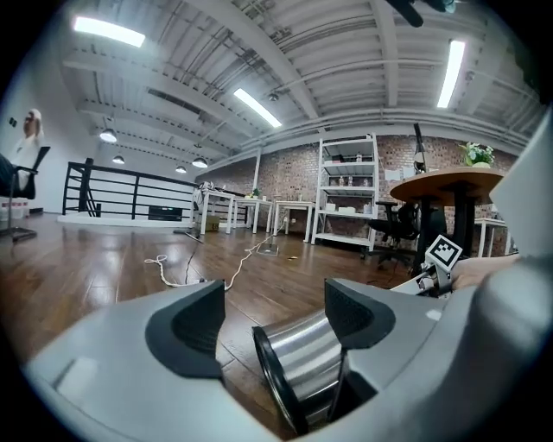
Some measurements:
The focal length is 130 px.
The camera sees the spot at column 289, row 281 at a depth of 0.82 m.
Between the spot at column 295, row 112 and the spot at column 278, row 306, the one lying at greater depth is the spot at column 295, row 112.
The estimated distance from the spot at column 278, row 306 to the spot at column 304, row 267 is 0.61 m.
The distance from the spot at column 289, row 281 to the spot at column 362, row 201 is 2.27 m.
